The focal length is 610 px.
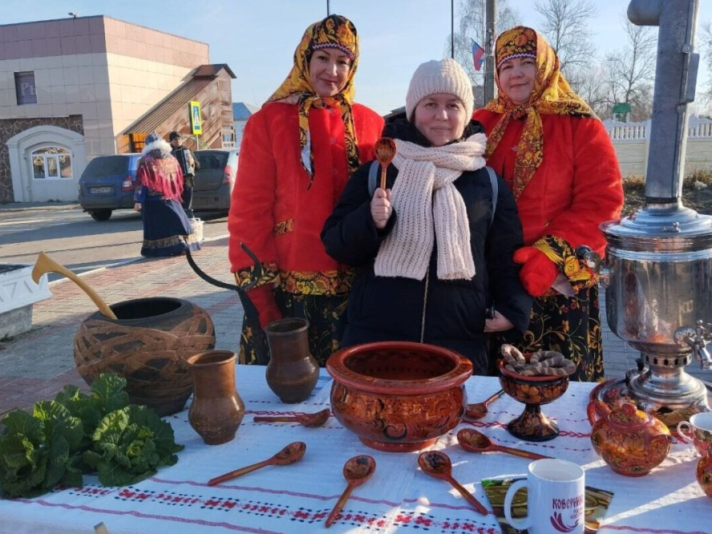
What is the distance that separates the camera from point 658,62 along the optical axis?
1.54 meters

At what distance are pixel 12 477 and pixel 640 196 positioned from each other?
38.8 ft

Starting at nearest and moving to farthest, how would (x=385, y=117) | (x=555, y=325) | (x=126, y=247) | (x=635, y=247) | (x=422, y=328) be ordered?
(x=635, y=247)
(x=422, y=328)
(x=555, y=325)
(x=385, y=117)
(x=126, y=247)

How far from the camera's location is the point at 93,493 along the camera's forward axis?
123 cm

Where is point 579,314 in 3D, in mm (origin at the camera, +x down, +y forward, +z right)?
(172, 2193, 805)

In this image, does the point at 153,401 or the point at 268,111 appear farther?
the point at 268,111

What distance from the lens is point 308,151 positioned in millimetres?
2228

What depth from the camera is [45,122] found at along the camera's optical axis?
2004cm

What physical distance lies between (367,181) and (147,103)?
21.3 m

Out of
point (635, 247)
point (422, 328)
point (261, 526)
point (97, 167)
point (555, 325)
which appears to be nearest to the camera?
point (261, 526)

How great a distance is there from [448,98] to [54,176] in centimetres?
2122

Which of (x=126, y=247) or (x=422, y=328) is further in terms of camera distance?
(x=126, y=247)

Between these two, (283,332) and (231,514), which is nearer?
(231,514)

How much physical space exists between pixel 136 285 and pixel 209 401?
5871mm

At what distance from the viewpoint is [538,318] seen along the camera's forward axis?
2183mm

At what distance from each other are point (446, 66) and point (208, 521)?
141 centimetres

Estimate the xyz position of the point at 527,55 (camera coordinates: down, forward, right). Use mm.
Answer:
(-721, 2079, 585)

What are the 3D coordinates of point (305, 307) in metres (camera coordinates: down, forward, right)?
(0.15, 2.33, -0.19)

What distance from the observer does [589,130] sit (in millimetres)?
2101

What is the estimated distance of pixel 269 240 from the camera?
2328mm

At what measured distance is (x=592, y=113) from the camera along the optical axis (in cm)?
217

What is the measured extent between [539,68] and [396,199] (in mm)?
733

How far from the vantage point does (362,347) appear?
1.49m
